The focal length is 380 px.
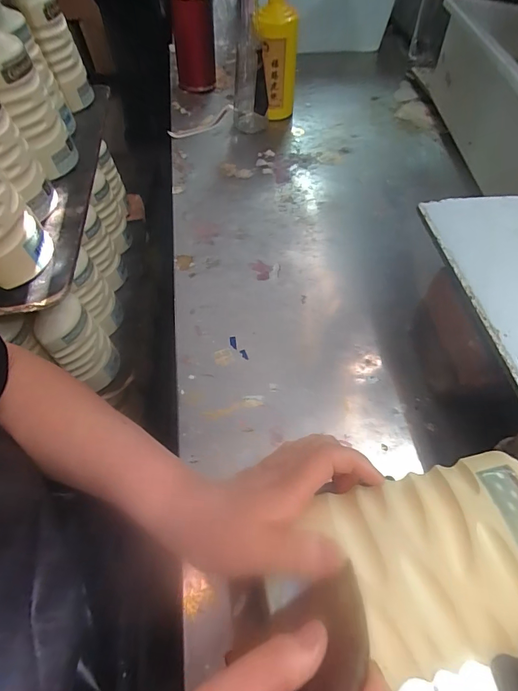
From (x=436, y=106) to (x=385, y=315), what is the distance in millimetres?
562

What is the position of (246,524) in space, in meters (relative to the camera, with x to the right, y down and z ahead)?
(-0.008, 0.113, 0.246)

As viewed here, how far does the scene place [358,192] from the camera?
648 millimetres

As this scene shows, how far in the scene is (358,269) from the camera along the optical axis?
0.551m

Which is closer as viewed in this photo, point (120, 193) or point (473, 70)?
point (473, 70)

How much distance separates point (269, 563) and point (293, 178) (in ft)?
2.003

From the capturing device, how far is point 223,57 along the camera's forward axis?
34.01 inches

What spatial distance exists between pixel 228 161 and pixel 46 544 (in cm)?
63.4

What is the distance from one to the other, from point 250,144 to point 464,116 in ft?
1.267

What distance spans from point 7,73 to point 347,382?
22.63 inches

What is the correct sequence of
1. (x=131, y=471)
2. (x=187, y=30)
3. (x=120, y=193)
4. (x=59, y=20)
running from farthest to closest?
(x=120, y=193) > (x=187, y=30) > (x=59, y=20) > (x=131, y=471)

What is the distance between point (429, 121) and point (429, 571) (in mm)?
837

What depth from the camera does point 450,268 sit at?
0.394 m

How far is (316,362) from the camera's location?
0.466 meters

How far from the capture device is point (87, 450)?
29.5 cm

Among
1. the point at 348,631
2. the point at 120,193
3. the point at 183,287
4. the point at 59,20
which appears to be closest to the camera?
the point at 348,631

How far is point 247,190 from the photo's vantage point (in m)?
0.641

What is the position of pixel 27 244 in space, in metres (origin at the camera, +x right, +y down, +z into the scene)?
(-0.287, -0.126, 0.477)

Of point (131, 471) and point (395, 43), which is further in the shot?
point (395, 43)

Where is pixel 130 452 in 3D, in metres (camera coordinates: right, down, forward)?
(-0.097, 0.081, 0.295)

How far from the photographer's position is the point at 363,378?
1.474 feet

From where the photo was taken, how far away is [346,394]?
0.442 m

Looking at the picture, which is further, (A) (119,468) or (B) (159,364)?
(B) (159,364)
